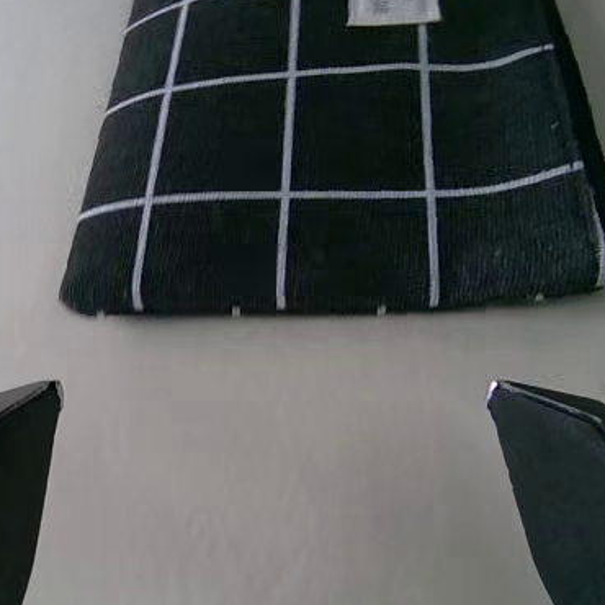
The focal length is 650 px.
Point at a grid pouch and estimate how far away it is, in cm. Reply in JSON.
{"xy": [298, 162], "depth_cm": 16.3}
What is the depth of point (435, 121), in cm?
15.9
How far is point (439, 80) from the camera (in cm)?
16.4
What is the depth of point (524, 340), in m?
0.14
